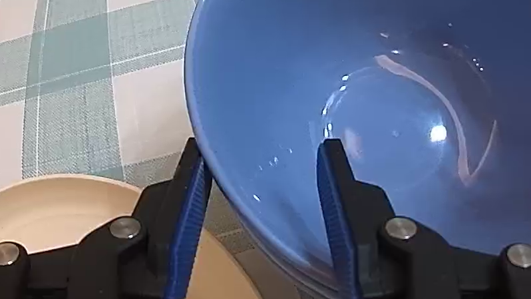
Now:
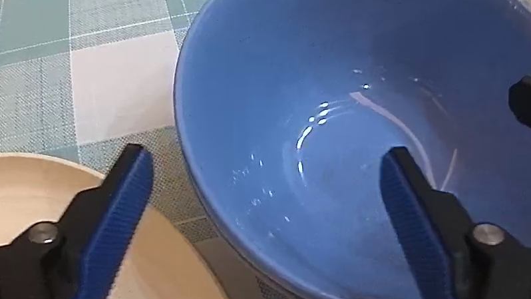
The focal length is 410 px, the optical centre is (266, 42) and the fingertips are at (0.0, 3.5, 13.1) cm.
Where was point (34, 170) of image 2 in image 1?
[79, 185]
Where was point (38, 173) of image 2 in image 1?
[82, 188]
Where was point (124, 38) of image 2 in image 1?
[162, 62]
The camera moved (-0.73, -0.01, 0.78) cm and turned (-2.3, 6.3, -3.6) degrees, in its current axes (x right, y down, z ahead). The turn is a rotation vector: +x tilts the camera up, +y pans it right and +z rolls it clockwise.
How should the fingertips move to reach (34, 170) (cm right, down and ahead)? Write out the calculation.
Same point in image 1: (79, 185)
Lens distortion: too large to triangulate
Depth ≈ 16.3 cm
Right of the camera ≈ -10.9 cm
Down from the camera ≈ 6.0 cm
Offset = (right, down, depth) − fingertips = (-10.9, 6.0, 16.3) − (0.0, 3.5, 13.1) = (-10.9, 2.5, 3.2) cm
Between the fingers? no
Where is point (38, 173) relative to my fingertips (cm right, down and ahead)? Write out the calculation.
Same point in image 1: (82, 188)
Lens distortion: too large to triangulate
Depth ≈ 16.3 cm
Right of the camera ≈ -10.7 cm
Down from the camera ≈ 6.1 cm
Offset = (right, down, depth) − fingertips = (-10.7, 6.1, 16.3) − (0.0, 3.5, 13.1) = (-10.7, 2.6, 3.2) cm
Between the fingers? no
